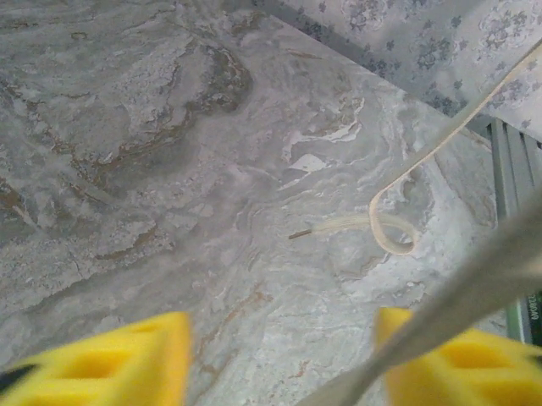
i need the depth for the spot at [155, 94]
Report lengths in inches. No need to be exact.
11

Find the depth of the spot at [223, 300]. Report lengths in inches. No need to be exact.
8

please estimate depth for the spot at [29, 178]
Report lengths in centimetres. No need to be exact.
20

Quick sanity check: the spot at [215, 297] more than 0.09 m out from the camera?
Yes.

